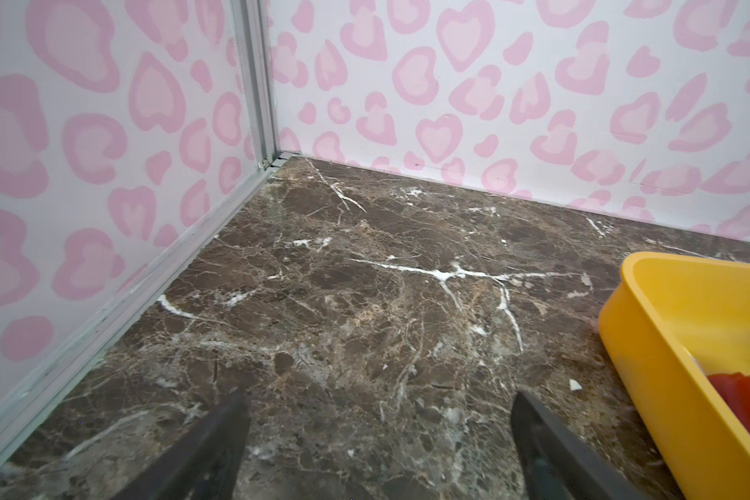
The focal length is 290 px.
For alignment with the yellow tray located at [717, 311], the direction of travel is right.
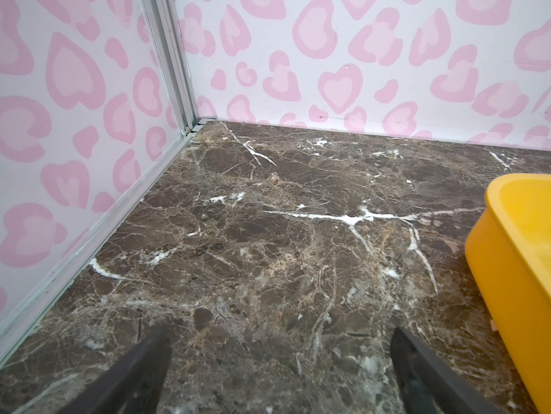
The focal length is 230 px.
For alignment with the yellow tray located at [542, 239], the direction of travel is right.
